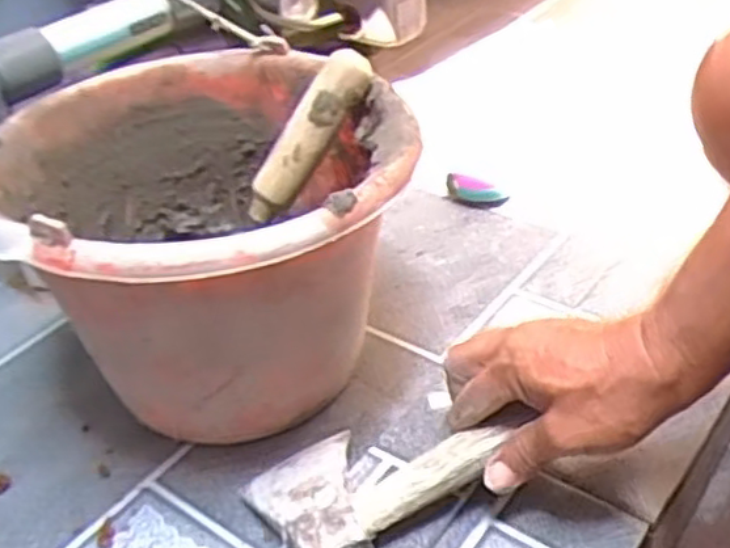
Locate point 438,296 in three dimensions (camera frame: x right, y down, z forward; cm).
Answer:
(6.1, 1.9, 70.1)

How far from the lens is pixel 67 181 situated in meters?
0.629

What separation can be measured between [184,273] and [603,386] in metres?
0.226

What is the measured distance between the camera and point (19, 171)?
58.9 cm

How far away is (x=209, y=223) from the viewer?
701 mm

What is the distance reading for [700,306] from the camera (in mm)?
418

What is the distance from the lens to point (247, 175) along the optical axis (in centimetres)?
69.0

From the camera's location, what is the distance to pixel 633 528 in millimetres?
508

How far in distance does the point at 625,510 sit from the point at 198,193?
40.1 cm

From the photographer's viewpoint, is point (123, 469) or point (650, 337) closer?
point (650, 337)

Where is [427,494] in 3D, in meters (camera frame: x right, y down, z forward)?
(0.036, 0.128, 0.493)

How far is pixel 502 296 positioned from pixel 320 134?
0.217 meters

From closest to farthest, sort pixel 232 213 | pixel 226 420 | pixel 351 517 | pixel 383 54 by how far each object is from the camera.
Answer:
pixel 351 517 < pixel 226 420 < pixel 232 213 < pixel 383 54

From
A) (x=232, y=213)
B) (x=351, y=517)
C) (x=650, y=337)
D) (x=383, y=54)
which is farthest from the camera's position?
(x=383, y=54)

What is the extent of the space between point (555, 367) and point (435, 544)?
13.5 cm

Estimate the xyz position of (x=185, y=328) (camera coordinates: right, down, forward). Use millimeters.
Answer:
(-104, 31, 490)

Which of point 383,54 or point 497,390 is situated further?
point 383,54

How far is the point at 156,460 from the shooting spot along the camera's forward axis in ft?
1.957

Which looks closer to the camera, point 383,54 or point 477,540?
point 477,540

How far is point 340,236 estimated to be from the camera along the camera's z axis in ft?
1.512

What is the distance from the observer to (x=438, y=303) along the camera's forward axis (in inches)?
27.23

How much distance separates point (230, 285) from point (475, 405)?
0.532ft

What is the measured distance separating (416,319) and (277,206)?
160 mm
